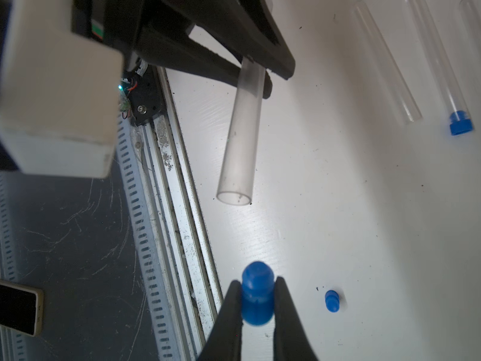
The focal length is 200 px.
If columns are counted from the image's right edge, is the tube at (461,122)'s column number minus the blue stopper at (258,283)'s positive or negative?
negative
From the camera's point of view, which way should the gripper move to get away from the tube, right or left?
left
